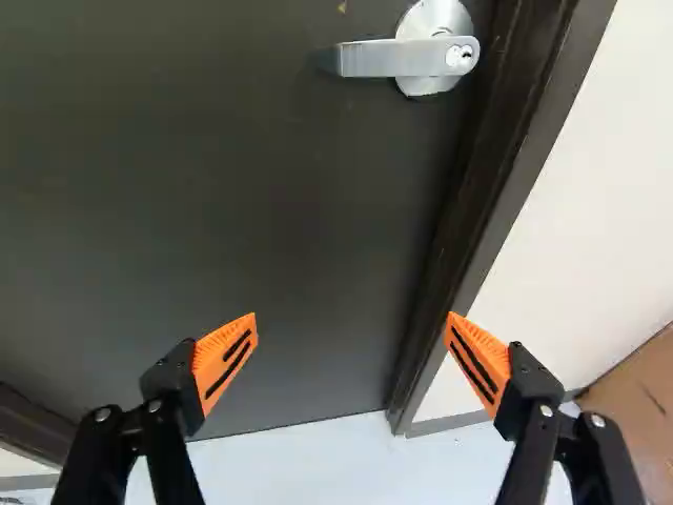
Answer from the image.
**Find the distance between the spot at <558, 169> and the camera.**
around 0.287 m

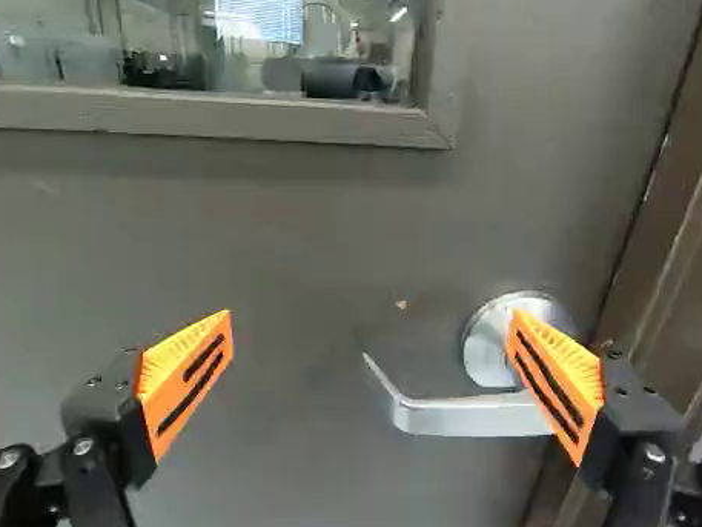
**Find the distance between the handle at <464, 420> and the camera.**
around 0.207 m

